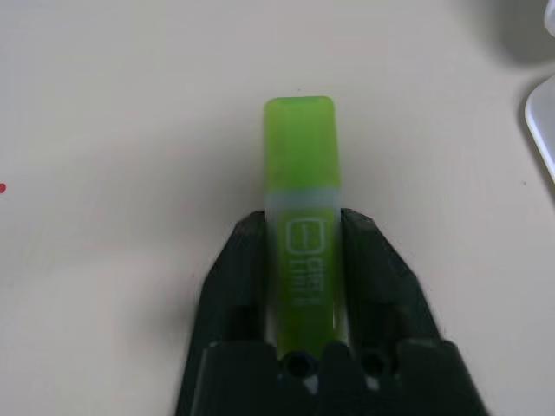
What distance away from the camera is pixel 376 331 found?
0.255 ft

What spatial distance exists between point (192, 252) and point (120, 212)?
29 millimetres

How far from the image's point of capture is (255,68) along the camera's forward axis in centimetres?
12.9

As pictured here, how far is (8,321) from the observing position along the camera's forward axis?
10.9cm

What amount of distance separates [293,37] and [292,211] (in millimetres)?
74

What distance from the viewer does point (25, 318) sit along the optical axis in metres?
0.11

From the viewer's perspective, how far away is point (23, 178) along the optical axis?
120 mm

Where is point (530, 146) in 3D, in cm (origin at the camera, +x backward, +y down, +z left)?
(-12.3, -2.3, -9.1)

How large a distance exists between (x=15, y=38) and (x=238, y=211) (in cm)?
11.1

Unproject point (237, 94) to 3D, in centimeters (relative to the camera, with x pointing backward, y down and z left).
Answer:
(-12.7, -4.3, 1.5)

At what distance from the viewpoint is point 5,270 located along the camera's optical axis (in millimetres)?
112

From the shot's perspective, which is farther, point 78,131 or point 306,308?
point 78,131

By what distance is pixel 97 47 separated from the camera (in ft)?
0.43

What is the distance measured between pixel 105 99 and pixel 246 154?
57 millimetres

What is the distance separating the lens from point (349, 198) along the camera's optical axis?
0.12 metres

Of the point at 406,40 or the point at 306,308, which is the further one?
the point at 406,40

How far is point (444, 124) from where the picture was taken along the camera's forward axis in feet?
0.41

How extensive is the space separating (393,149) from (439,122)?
0.02 m

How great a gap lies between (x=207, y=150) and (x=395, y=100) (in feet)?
0.23

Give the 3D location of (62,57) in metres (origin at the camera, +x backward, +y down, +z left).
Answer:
(-0.129, -0.058, 0.082)
